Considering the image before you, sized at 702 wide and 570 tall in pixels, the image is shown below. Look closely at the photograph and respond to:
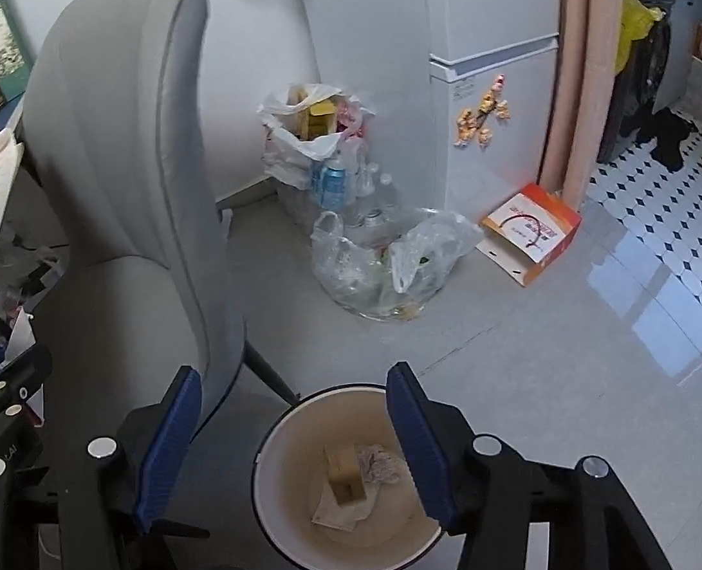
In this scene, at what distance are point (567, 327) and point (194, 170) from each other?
0.983 meters

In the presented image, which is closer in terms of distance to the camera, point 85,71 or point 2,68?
point 85,71

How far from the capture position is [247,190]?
4.230ft

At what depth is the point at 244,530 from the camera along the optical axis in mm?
725

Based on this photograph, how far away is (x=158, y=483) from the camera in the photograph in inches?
2.73

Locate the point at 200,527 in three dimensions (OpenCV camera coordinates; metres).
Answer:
(-0.316, 0.556, 0.724)

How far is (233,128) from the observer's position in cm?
110.8

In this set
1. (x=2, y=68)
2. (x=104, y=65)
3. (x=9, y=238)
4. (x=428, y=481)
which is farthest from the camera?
(x=9, y=238)

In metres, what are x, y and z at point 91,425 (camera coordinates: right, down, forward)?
(-0.355, 0.205, 0.442)

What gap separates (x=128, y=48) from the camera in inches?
13.74

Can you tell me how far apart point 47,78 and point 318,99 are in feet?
2.337

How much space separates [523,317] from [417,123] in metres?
0.561

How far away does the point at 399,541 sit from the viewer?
1.684ft

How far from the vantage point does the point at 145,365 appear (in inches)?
19.60

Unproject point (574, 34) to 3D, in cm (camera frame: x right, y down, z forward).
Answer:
(58.9, -60.0, 72.2)

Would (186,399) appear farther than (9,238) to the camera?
No

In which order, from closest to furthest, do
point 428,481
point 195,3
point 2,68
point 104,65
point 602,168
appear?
1. point 428,481
2. point 195,3
3. point 104,65
4. point 2,68
5. point 602,168

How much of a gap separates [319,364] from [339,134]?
56.8cm

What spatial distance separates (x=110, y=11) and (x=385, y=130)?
2.387 ft

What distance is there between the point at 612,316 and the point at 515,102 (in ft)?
2.090

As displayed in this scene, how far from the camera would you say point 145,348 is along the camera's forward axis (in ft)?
1.687

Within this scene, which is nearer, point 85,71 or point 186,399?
point 186,399

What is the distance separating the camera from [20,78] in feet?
1.884
